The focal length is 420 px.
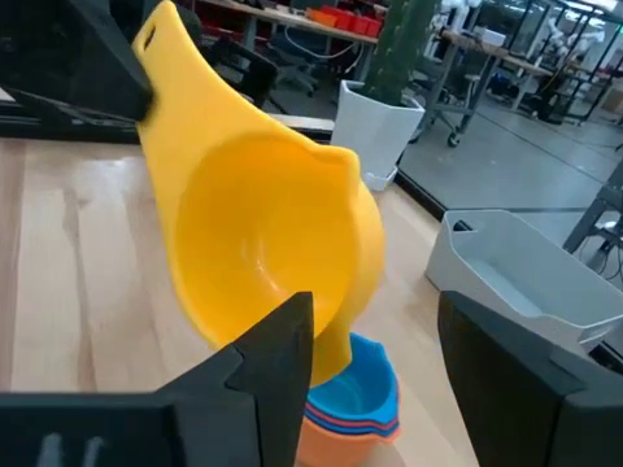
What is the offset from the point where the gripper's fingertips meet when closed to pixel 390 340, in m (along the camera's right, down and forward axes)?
(0.060, 0.084, 0.294)

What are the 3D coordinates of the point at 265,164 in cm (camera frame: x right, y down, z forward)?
(-1.4, -2.1, 12.8)

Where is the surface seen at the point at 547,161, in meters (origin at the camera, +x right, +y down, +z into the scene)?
(2.576, -0.787, 4.439)

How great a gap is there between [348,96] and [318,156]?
1.772ft

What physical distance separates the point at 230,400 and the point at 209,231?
0.09 meters

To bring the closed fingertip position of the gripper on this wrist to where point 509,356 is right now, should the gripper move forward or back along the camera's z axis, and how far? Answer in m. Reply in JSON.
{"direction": "back", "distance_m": 0.040}

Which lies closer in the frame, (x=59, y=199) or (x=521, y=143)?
(x=59, y=199)

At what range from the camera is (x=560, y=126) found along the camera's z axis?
542.5cm

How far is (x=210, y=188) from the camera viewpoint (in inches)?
5.19

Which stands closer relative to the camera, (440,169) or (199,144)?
(199,144)

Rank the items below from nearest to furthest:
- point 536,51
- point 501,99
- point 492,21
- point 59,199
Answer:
point 59,199 < point 492,21 < point 536,51 < point 501,99

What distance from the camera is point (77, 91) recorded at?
15.3 centimetres

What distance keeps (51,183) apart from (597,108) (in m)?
6.39

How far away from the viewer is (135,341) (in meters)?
0.33

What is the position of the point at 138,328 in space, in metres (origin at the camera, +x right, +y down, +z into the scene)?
(-0.138, 0.076, 0.342)

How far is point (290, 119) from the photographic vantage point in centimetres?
83.7

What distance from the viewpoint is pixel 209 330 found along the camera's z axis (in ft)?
0.42

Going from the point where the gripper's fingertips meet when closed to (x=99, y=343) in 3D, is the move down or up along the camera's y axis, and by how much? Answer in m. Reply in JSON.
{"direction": "down", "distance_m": 0.063}

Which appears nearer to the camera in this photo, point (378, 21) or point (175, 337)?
point (175, 337)

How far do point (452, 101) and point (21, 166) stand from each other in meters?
4.03

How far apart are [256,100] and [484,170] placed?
3.79 metres

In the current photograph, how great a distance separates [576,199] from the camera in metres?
3.71

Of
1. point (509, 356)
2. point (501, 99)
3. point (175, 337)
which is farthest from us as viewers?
point (501, 99)

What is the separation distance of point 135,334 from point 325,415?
0.566 feet

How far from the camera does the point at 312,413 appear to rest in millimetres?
250

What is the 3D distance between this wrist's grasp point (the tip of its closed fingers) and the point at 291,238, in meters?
0.04

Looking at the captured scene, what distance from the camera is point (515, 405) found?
6.7 cm
